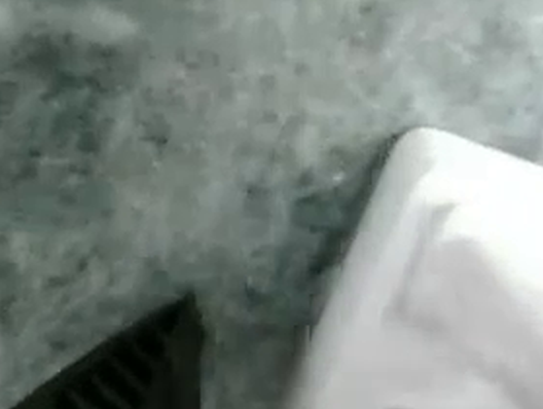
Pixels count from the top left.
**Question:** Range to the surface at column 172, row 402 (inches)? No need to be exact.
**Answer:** Roughly 5 in.

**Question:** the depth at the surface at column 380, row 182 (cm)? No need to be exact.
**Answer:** Roughly 10 cm.

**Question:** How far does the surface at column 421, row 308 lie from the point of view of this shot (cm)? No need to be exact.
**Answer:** Roughly 10 cm.

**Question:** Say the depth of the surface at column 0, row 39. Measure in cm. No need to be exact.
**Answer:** Roughly 10 cm.

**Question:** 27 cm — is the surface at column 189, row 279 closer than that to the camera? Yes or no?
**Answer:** Yes.

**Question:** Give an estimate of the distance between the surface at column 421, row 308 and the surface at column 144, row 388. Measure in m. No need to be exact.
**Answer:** Roughly 0.04 m.

